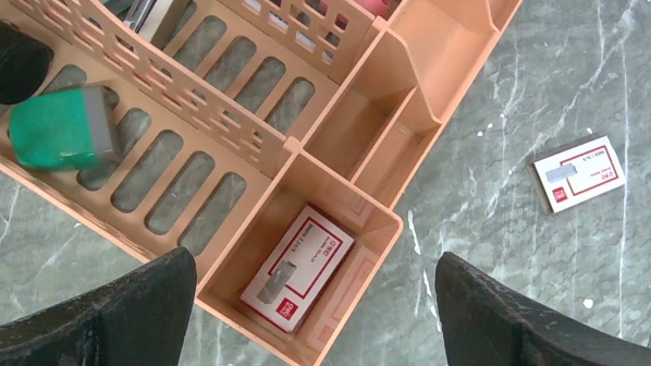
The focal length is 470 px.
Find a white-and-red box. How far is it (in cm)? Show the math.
Position in the image: (304, 260)
Opposite edges: (264, 316), (332, 222)
Apparent size = sqrt((332 - 264)^2 + (316 - 222)^2) = 116 px
Real size ≈ 6.9 cm
Depth = focal length * real size / apparent size = 470 * 6.9 / 116 = 28.0 cm
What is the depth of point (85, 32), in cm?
25.3
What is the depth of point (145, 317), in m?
0.109
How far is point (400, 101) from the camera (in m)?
0.281
